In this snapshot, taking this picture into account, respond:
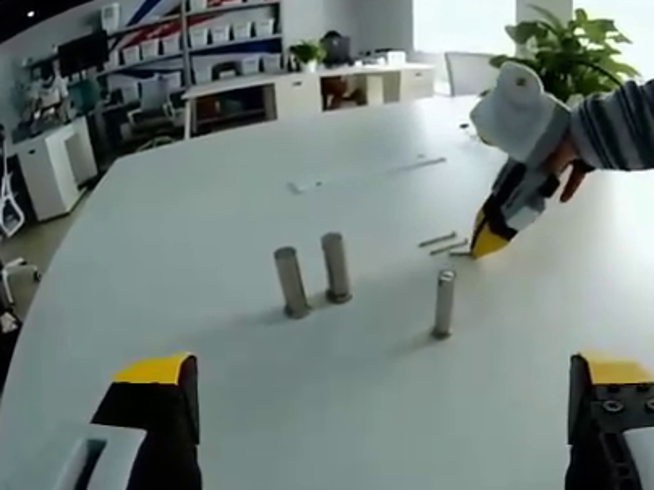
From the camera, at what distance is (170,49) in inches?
159.77

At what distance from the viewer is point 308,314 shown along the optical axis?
31.0cm

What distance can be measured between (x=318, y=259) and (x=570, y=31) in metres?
0.842

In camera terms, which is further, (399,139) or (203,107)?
(203,107)

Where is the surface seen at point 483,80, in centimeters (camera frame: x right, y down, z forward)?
(81.6, -87.4, 153.2)

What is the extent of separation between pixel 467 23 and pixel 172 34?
4189 mm

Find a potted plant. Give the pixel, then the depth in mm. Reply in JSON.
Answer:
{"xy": [572, 57], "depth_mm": 569}

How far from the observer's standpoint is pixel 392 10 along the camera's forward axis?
13.329 feet

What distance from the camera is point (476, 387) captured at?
8.62 inches

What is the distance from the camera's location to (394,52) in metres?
3.483

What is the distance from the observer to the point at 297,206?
50.3cm

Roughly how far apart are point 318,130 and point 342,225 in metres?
0.527

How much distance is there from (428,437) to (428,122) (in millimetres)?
861

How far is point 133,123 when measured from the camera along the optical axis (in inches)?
155.73

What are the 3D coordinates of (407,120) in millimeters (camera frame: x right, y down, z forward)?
(224, -354, 912)

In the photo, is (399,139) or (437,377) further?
(399,139)

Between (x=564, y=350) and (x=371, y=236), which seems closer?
(x=564, y=350)

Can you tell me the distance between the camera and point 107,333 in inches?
11.74
